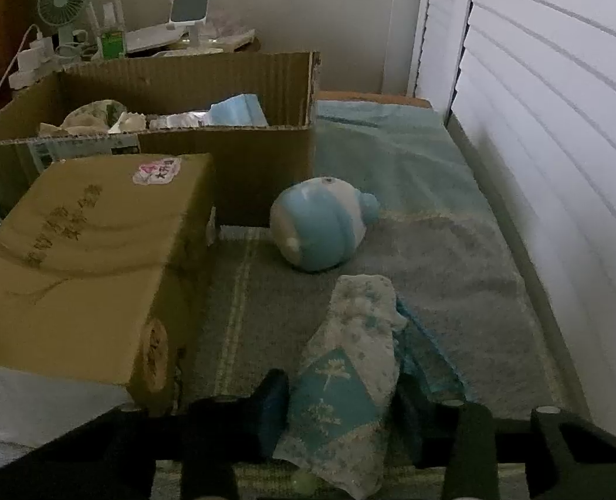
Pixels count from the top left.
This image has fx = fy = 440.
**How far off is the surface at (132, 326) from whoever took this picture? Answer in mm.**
The depth is 123 millimeters.

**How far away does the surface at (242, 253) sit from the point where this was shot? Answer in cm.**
Roughly 23.2 centimeters.

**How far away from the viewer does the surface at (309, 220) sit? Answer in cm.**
20.0 centimeters, roughly.

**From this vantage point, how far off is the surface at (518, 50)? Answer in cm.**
It's roughly 26.9 centimeters from the lens.

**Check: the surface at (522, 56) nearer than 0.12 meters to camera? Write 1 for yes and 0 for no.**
0

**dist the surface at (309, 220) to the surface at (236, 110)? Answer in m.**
~0.122 meters

